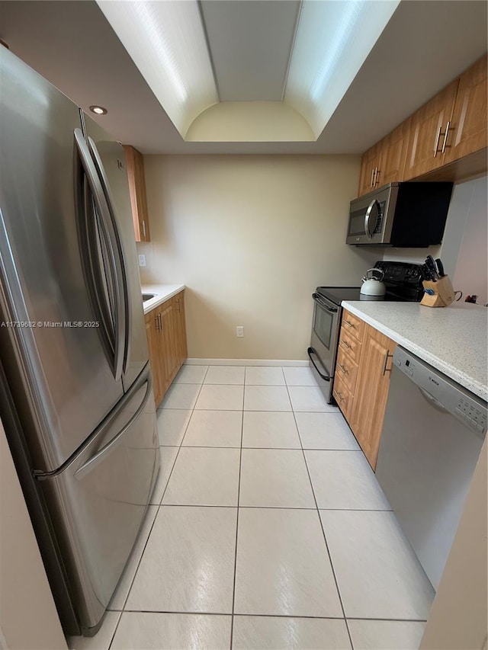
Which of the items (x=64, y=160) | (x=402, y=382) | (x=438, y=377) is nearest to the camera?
(x=64, y=160)

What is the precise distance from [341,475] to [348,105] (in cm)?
227

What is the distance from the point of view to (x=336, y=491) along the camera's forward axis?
4.87 feet

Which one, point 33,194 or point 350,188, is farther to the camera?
point 350,188

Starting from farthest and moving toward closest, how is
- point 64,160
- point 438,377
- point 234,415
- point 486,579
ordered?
point 234,415, point 438,377, point 64,160, point 486,579

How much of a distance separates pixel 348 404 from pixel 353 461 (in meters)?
0.37

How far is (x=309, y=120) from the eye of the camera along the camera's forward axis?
2.09 m

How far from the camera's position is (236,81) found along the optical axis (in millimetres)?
1875

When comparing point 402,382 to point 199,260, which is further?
point 199,260

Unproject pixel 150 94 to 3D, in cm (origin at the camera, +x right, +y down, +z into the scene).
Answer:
(-53, -131, 148)

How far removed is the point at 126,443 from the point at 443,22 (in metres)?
2.13

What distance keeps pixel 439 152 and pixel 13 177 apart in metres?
1.91

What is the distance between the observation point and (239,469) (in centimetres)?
162

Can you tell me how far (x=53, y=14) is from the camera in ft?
3.29

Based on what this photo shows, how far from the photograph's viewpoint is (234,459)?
1.69 metres

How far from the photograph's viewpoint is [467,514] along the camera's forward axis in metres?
0.65

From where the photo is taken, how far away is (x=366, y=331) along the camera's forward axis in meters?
1.62

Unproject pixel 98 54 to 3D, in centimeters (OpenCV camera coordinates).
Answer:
(-67, -125, 120)

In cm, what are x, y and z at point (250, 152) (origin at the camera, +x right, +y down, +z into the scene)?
(6, -162, 244)

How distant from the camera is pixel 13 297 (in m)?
0.61

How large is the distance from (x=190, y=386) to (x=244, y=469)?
1.14 metres

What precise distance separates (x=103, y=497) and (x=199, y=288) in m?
2.17
